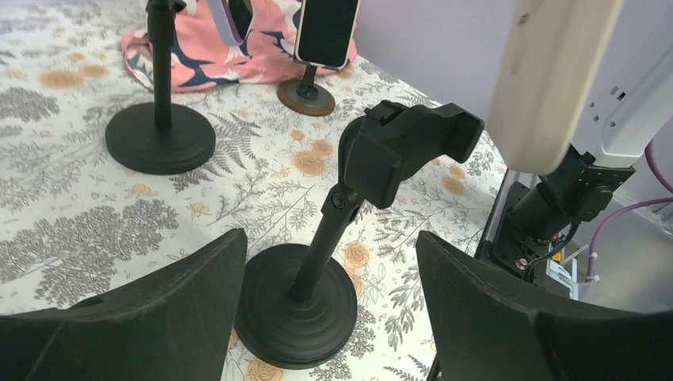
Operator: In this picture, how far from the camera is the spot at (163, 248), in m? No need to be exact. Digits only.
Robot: 0.30
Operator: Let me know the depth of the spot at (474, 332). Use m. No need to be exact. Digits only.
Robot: 0.09
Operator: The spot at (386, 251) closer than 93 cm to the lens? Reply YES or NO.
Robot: YES.
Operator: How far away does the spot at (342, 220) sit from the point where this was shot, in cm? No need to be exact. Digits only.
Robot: 21
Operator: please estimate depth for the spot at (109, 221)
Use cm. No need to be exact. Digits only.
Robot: 30
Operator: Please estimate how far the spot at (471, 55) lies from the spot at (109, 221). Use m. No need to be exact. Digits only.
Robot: 0.69
